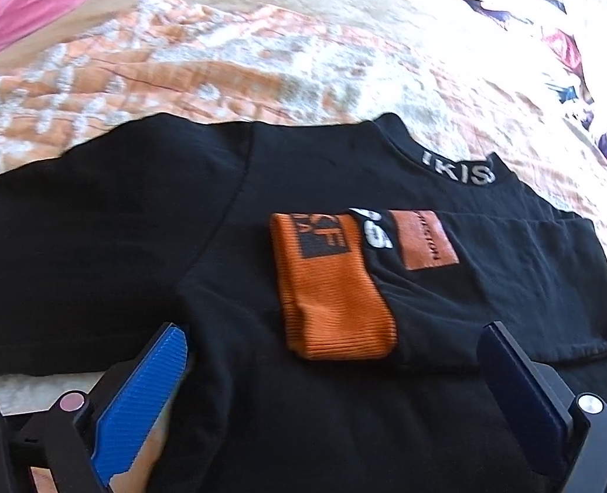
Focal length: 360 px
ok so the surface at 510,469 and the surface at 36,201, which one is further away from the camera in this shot the surface at 36,201
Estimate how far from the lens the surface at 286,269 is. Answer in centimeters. 19.3 centimetres
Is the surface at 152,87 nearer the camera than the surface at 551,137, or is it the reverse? the surface at 152,87
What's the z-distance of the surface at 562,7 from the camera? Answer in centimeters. 110.4 centimetres
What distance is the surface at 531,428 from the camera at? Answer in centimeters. 6.7 centimetres
